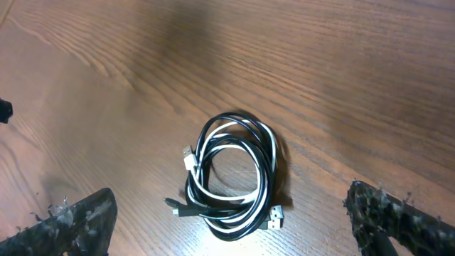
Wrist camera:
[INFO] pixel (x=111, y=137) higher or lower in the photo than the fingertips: higher
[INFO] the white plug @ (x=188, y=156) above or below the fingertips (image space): above
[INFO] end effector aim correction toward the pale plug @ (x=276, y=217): right 47 mm / down 96 mm
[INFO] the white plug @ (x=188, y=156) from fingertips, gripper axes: left 42 mm / down 67 mm / forward 150 mm
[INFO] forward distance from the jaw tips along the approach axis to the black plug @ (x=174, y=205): 121 mm
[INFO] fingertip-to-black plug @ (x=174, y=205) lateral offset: left 56 mm
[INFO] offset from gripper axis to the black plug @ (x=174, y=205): left 56 mm / down 111 mm
